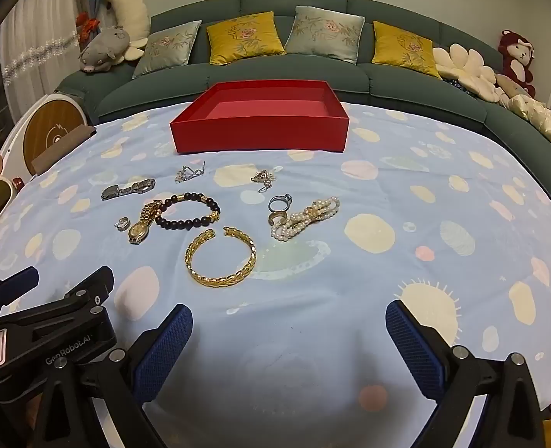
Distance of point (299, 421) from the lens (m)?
0.103 metres

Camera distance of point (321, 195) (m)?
0.242 metres

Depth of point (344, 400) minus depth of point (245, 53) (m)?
-0.937 metres

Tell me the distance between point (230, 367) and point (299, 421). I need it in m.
0.056 metres

